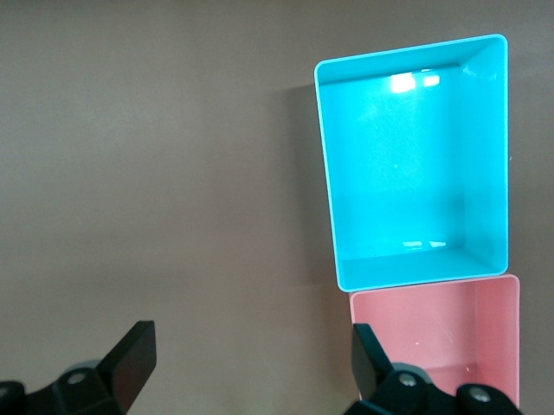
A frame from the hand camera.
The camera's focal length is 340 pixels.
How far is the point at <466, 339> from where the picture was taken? 59.6 centimetres
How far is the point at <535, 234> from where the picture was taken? 55.2 centimetres
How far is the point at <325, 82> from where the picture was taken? 51.3 centimetres
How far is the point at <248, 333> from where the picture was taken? 61.4 centimetres
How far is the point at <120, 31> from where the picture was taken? 51.9 centimetres
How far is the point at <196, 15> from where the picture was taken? 50.9 centimetres
